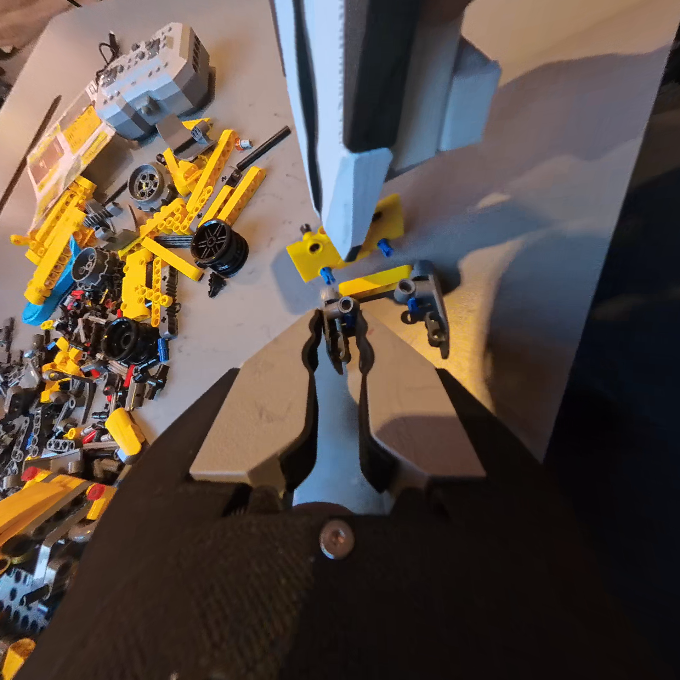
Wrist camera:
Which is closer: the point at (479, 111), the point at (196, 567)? the point at (196, 567)
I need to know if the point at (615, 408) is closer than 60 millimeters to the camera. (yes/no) no
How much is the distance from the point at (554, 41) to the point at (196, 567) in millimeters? 262 millimeters
